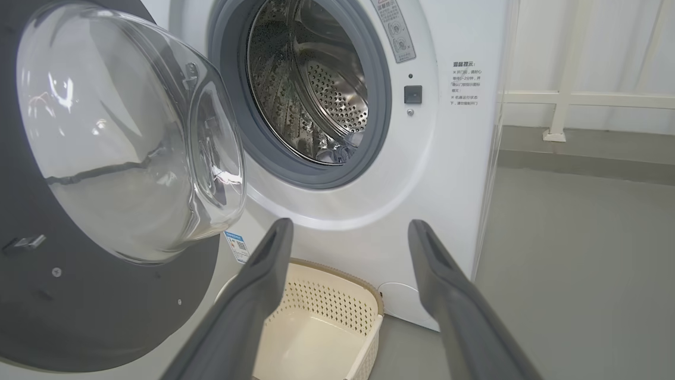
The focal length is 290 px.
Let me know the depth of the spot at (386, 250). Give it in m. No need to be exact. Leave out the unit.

0.49

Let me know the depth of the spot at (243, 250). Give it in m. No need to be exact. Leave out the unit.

0.73

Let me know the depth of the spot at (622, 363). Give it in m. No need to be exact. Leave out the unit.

0.45

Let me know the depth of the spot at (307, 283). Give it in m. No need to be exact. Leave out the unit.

0.60

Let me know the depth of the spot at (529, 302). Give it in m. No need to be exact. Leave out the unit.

0.58

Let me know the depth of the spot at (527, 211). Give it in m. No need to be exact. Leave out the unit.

0.81

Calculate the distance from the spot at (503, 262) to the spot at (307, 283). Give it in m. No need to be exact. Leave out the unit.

0.45

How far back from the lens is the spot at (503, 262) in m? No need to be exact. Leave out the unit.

0.67

